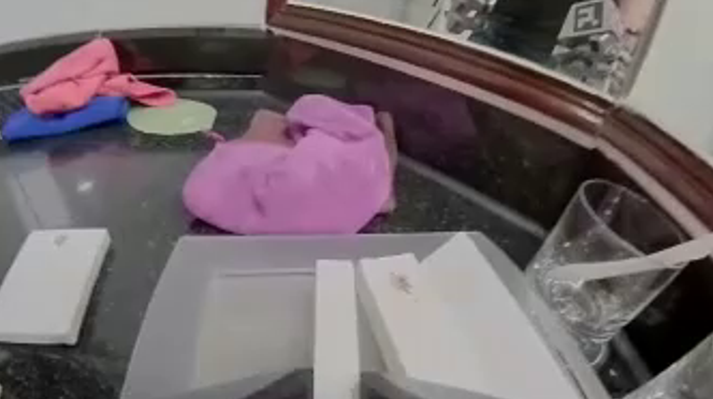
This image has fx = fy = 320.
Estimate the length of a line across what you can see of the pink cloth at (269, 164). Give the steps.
Real span ≈ 15.8 cm
Edges: (198, 164), (389, 164)
Apparent span = 389 − 198 = 191 px
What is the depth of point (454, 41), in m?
0.26
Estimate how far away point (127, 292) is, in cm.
17.7
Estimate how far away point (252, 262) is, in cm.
16.4
